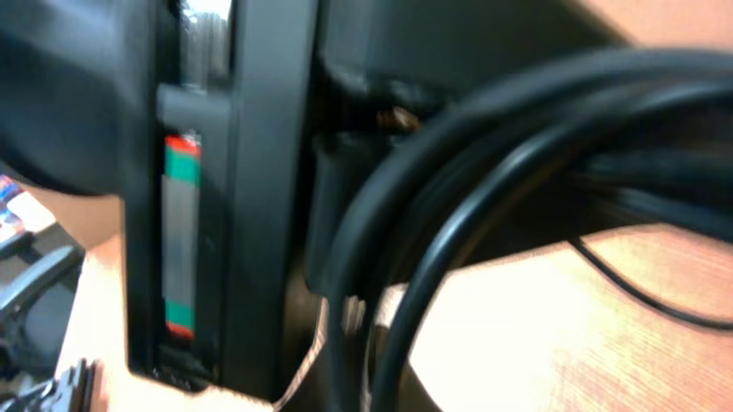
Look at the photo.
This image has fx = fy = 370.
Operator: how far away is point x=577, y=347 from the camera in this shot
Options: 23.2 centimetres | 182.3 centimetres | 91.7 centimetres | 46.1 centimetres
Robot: 23.2 centimetres
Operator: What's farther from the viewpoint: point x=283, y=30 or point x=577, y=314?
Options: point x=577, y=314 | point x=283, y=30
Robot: point x=577, y=314
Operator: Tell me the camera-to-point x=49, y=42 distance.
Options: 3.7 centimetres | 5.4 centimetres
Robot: 5.4 centimetres
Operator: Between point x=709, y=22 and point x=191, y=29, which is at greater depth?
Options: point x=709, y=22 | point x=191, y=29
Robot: point x=709, y=22
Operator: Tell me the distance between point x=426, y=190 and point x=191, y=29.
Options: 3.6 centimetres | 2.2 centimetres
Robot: 3.6 centimetres
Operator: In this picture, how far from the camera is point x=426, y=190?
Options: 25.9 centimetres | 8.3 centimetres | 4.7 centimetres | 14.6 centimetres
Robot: 4.7 centimetres
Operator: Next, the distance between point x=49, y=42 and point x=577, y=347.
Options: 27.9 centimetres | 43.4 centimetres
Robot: 27.9 centimetres
